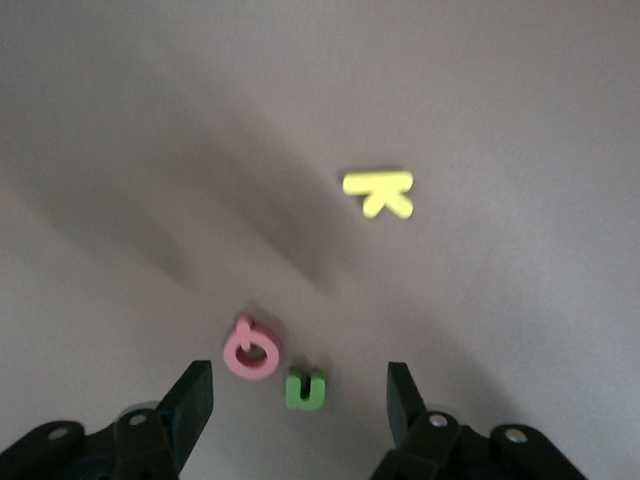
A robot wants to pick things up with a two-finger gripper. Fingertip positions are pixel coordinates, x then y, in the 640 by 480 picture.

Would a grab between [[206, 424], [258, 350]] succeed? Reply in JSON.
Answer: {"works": false, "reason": "finger_hits_object"}

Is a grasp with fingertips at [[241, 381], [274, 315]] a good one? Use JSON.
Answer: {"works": true}

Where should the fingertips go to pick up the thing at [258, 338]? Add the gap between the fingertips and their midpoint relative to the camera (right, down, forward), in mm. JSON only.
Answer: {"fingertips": [[210, 333], [297, 362]], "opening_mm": 54, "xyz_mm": [-41, 61, 229]}

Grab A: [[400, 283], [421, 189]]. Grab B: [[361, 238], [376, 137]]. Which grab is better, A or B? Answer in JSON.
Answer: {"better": "B", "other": "slips"}

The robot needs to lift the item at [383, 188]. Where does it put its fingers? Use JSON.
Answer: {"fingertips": [[376, 148], [376, 232]]}

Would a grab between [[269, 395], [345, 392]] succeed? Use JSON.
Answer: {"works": true}

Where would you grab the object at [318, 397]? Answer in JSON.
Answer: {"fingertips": [[276, 409], [337, 361]]}

